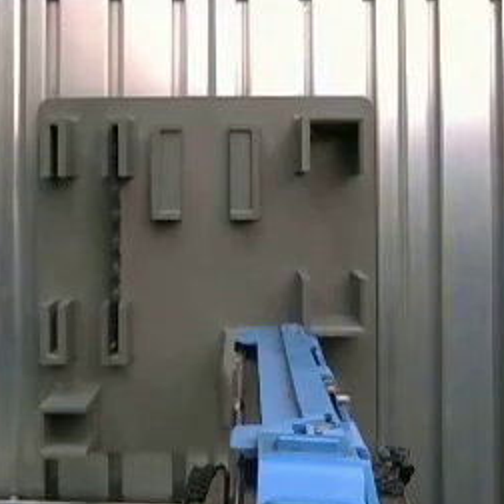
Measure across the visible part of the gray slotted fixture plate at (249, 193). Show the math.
Real size ≈ 21.1 cm
Opposite edges: (207, 99), (207, 447)
Apparent size = 447 − 99 = 348 px
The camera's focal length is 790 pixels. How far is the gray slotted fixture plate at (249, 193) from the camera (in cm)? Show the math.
Distance from the camera = focal length × real size ÷ apparent size = 790 × 21.1 ÷ 348 = 47.9 cm
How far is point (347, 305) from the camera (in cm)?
47.3
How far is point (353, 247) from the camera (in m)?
0.480
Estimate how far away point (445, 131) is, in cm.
48.9
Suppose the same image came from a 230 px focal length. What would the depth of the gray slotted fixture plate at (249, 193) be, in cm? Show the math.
Distance from the camera = focal length × real size ÷ apparent size = 230 × 21.1 ÷ 348 = 13.9 cm
